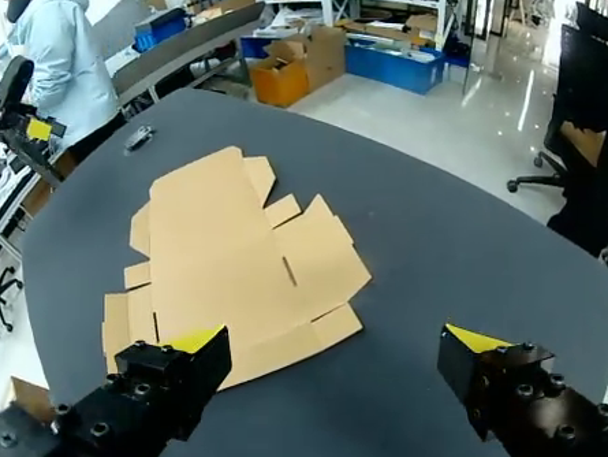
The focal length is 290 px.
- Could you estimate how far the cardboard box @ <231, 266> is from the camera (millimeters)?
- approximately 362 millimeters
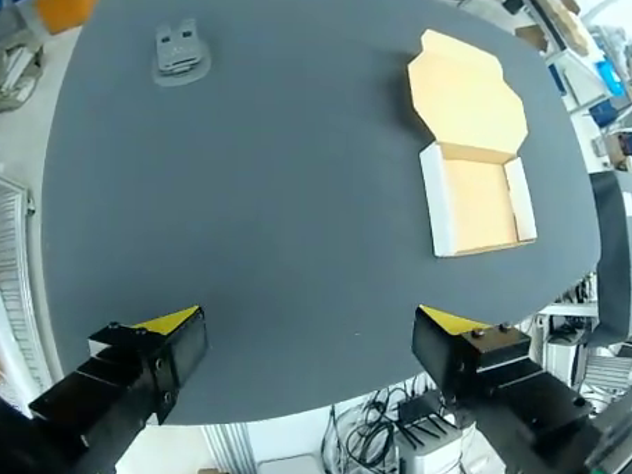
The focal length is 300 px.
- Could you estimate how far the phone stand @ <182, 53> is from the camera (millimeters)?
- approximately 294 millimeters
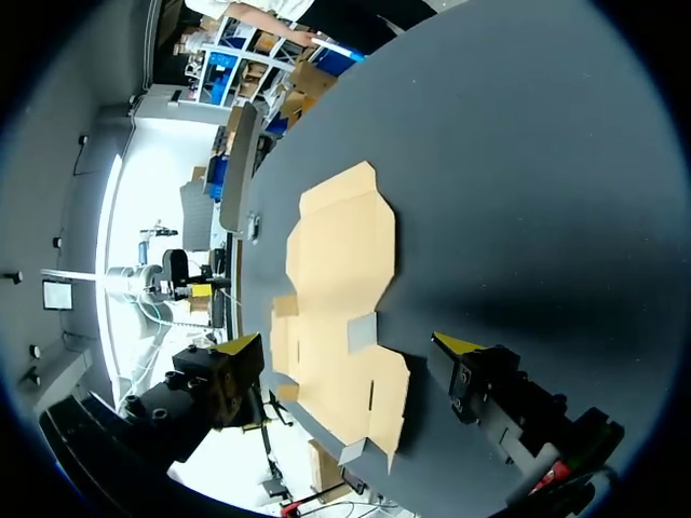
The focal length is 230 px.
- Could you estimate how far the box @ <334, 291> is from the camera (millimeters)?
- approximately 311 millimeters
